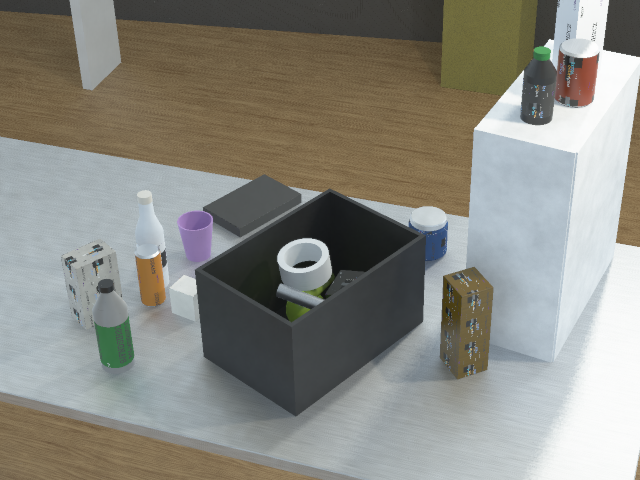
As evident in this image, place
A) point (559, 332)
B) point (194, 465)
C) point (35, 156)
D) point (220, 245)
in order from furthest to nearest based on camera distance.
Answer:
point (194, 465) → point (35, 156) → point (220, 245) → point (559, 332)

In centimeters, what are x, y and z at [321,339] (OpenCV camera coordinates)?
(0.3, 18.6, 227.0)

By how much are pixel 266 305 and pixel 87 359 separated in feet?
1.249

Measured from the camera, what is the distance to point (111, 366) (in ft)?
7.910

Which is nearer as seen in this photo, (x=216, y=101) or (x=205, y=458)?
(x=205, y=458)

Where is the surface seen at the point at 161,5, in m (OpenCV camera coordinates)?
(-0.764, -1.130, 5.860)

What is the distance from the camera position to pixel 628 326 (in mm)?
2503

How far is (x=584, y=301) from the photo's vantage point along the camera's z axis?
99.99 inches

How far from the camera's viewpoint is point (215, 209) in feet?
9.333

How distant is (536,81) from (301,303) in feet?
1.996

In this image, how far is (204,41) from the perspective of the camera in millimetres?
5733

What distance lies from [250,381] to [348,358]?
19.6cm

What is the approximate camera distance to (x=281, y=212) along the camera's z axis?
2865 mm

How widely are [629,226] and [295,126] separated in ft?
4.754

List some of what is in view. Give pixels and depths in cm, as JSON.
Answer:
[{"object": "can", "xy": [577, 72], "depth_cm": 222.2}]

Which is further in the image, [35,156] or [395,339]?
[35,156]

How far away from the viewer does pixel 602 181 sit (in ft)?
7.831

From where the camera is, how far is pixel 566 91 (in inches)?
88.66
